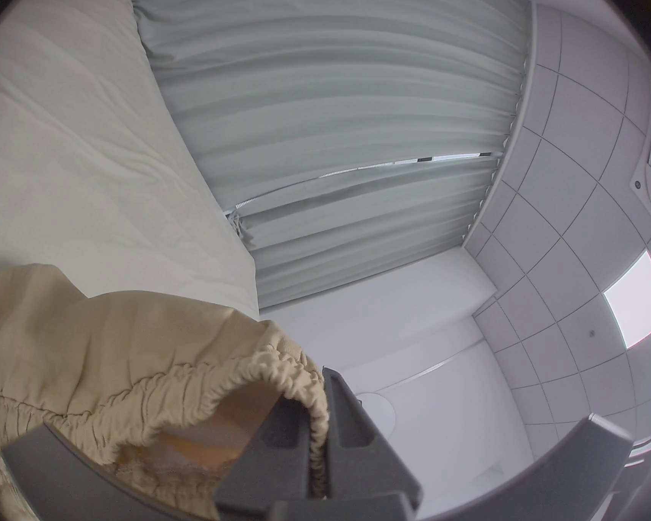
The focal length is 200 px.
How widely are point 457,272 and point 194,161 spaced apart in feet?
9.572

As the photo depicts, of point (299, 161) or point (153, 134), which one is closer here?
point (153, 134)

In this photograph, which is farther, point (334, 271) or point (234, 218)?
point (334, 271)

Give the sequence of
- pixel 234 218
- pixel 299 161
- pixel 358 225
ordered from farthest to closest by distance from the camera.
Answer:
1. pixel 358 225
2. pixel 234 218
3. pixel 299 161

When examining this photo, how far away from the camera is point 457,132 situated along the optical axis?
1196 millimetres

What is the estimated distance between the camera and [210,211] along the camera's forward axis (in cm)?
96.5

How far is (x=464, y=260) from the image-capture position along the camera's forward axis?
2.401m

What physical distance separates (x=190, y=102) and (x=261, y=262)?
1280mm

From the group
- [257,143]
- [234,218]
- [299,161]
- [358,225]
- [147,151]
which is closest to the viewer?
[147,151]

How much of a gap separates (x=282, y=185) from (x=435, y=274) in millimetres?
2126

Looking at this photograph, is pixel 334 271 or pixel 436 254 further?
pixel 436 254

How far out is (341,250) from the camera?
182.3 centimetres

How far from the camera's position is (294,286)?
1.983 meters

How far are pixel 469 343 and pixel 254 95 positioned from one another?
3.478m

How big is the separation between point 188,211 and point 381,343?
7.006ft

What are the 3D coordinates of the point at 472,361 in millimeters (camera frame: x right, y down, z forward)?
(2057, 1368, 2179)

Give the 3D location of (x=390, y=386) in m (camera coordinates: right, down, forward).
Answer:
(0.832, 1.565, 2.161)

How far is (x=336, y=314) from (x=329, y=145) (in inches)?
67.36

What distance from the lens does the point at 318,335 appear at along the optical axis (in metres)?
2.112

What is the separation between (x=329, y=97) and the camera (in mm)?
871

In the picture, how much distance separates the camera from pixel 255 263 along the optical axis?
1.664m

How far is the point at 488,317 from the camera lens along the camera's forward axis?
2229mm

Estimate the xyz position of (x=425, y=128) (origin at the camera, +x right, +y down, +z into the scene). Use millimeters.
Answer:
(694, -899, 1131)
